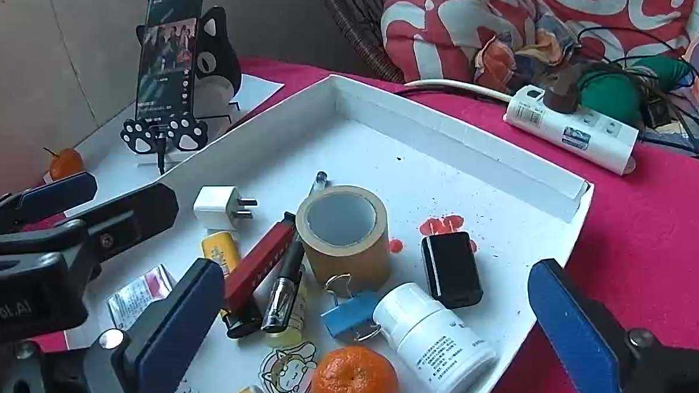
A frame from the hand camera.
estimated width of the black lighter-like box at 449,265	2.9 cm
the black lighter-like box at 449,265 vs the white pill bottle at 427,334 closest	the white pill bottle
